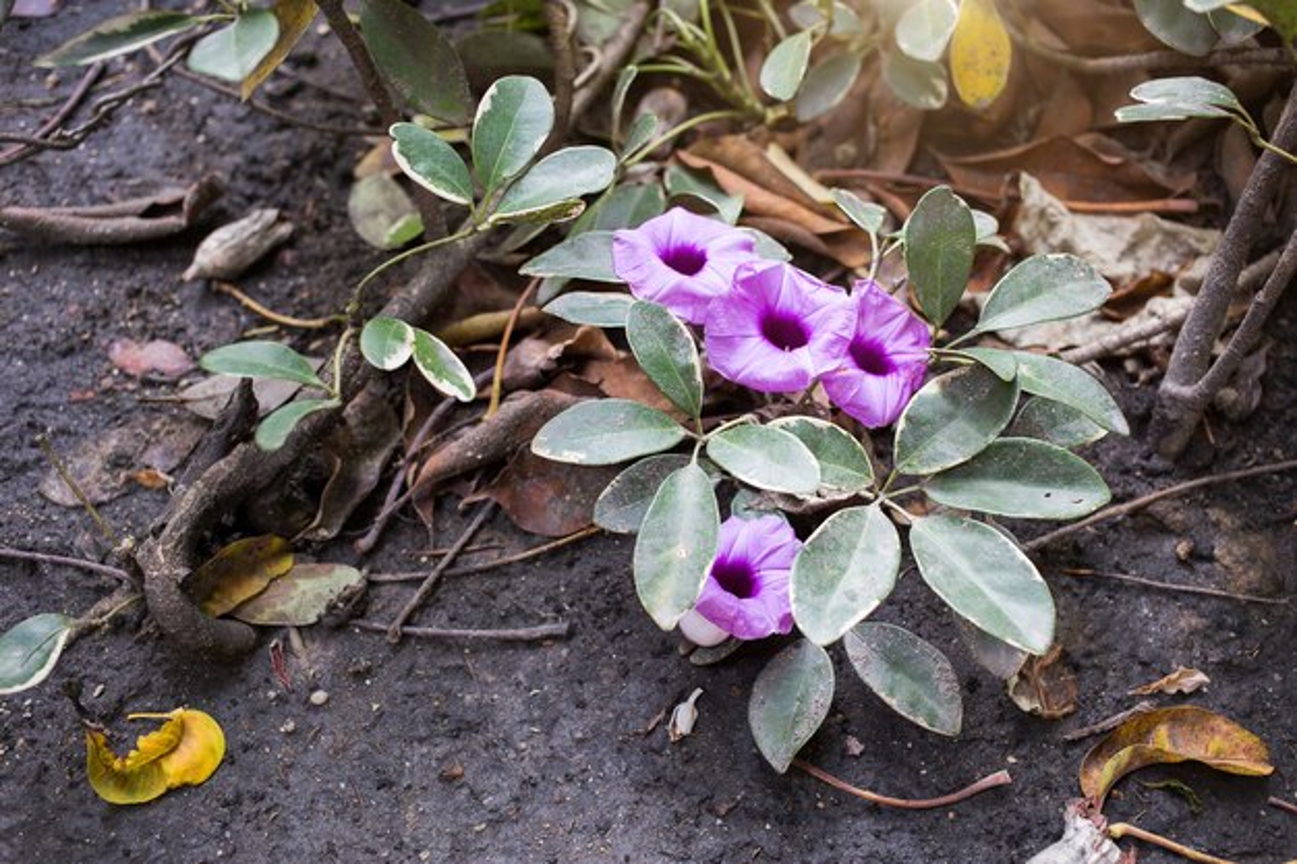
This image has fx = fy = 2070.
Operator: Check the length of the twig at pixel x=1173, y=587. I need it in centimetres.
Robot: 9.6 cm, roughly.
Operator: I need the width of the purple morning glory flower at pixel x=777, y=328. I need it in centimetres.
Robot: Approximately 5.8 cm.
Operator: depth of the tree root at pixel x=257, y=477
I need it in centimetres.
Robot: Around 88.4 cm.
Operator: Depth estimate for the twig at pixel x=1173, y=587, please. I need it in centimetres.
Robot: 87.4 cm.
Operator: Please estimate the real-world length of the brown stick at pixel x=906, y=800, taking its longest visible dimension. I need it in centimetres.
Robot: Roughly 8.6 cm at its longest.
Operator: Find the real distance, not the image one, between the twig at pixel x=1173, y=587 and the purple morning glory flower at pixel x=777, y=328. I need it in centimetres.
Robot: Roughly 20.4 cm.
